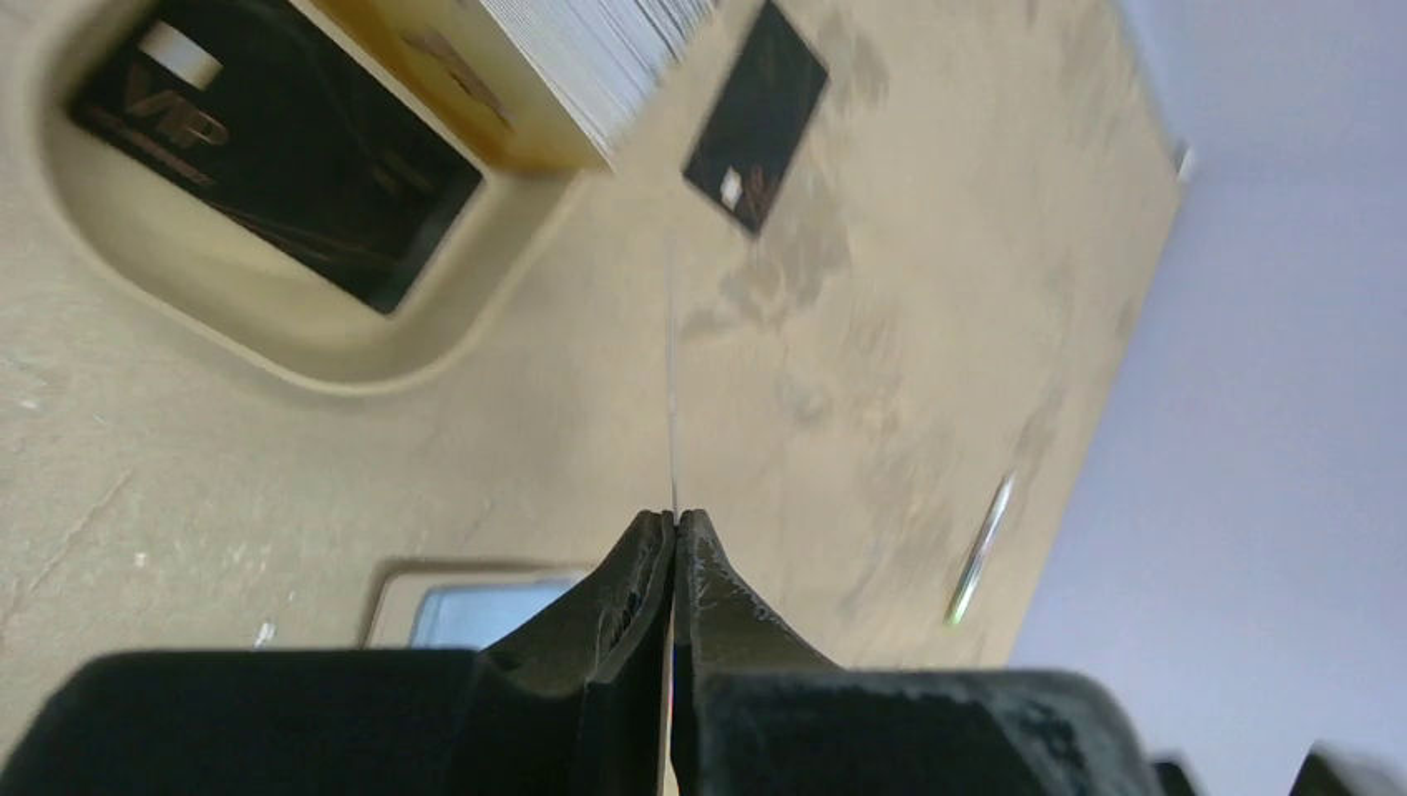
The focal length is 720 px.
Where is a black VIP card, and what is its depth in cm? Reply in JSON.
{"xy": [226, 95], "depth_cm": 17.2}
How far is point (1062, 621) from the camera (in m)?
0.724
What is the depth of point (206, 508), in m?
0.198
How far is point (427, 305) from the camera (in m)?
0.216
